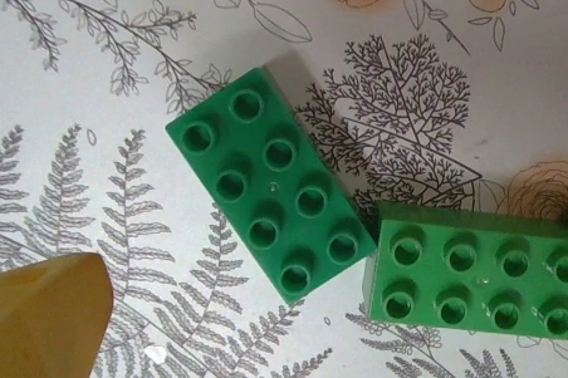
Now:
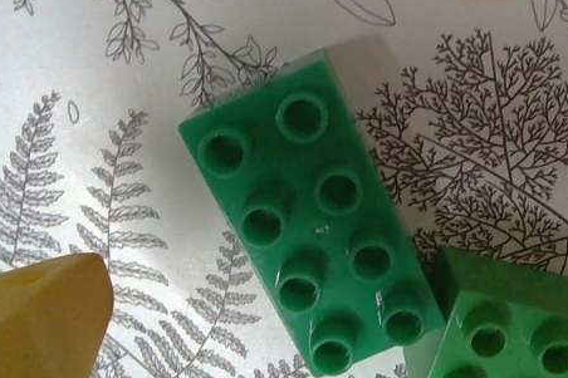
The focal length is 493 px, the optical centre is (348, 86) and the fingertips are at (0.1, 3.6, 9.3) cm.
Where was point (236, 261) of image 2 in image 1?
[223, 235]
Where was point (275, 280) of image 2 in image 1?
[247, 229]
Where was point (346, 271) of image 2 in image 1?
[296, 215]
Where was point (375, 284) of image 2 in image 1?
[316, 219]
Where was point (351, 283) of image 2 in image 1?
[300, 222]
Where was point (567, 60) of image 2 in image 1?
[441, 47]
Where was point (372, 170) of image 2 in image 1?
[302, 138]
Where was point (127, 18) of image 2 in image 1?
[123, 63]
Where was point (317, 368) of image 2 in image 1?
[285, 290]
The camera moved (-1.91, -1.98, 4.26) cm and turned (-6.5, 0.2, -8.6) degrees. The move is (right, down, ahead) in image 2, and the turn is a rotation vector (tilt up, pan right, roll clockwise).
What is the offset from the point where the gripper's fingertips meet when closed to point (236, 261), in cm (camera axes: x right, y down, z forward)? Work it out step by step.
Match in image 1: (223, 235)
Lens distortion: small
Without the rotation = (223, 235) rotated by (6.5, -0.2, 8.6) degrees = (208, 156)
Parallax in y = 156 - 261 = -105 px
Pixels from centre = 156 - 86 = 70 px
Depth = (focal length * move down - pixels from centre * move ahead) / parallax = (493 * (-1.98) - 70 * 4.26) / (-105) = (-976.14 - 298.2) / (-105) = -1274.34 / (-105) = 12.1 cm
Right of the camera = (x - centre x) * depth / focal length = (236 - 348) * 12.1 / 493 = -2.7 cm
Down from the camera = (y - centre y) * depth / focal length = (261 - 86) * 12.1 / 493 = 4.3 cm
From the fingertips = (right, down, depth) - fingertips = (-2.7, 4.3, 12.1) - (0.1, 3.6, 9.3) = (-2.8, 0.7, 2.8) cm
Between the fingers? no
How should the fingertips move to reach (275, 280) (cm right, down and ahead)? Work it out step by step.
Match in image 1: (247, 229)
Lens distortion: small
Without the rotation = (247, 229) rotated by (6.5, -0.2, 8.6) degrees = (232, 154)
Parallax in y = 154 - 280 = -126 px
Pixels from centre = 154 - 86 = 68 px
Depth = (focal length * move down - pixels from centre * move ahead) / parallax = (493 * (-1.98) - 68 * 4.26) / (-126) = (-976.14 - 289.68) / (-126) = -1265.82 / (-126) = 10.0 cm
Right of the camera = (x - centre x) * depth / focal length = (275 - 348) * 10.0 / 493 = -1.5 cm
Down from the camera = (y - centre y) * depth / focal length = (280 - 86) * 10.0 / 493 = 3.9 cm
From the fingertips = (right, down, depth) - fingertips = (-1.5, 3.9, 10.0) - (0.1, 3.6, 9.3) = (-1.6, 0.3, 0.7) cm
Between the fingers? maybe
